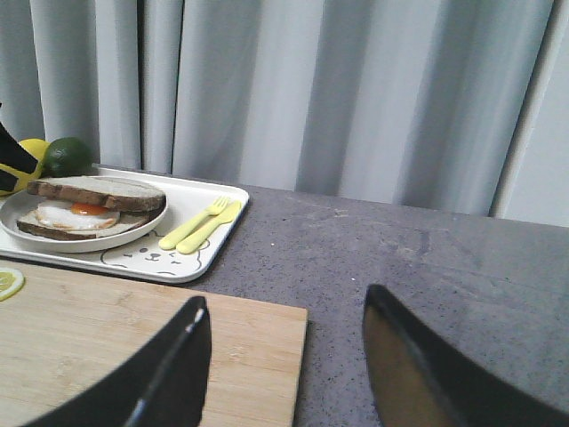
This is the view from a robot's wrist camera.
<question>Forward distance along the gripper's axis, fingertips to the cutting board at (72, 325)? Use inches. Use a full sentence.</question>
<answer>In the pointing direction, the distance still to close between the jaws and the cutting board at (72, 325) is 8.7 inches.</answer>
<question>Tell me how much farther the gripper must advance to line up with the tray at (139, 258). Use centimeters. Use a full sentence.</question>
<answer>The approach-axis offset between the TCP and the tray at (139, 258) is 35.5 centimeters.</answer>
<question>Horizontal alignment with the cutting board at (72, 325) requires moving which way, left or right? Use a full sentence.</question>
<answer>For alignment with the cutting board at (72, 325), the direction of travel is left.</answer>
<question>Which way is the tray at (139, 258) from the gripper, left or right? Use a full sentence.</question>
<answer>To line up with the tray at (139, 258), the gripper must shift left.</answer>
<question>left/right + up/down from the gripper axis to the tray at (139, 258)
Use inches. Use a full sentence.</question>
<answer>In gripper coordinates, pointing the fingers straight at the tray at (139, 258) calls for a shift of 6.7 inches left and 6.6 inches down.</answer>
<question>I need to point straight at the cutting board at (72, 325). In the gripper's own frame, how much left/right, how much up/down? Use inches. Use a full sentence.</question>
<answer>To center the cutting board at (72, 325) on the tool axis, the gripper moves 7.3 inches left and 6.3 inches down.</answer>
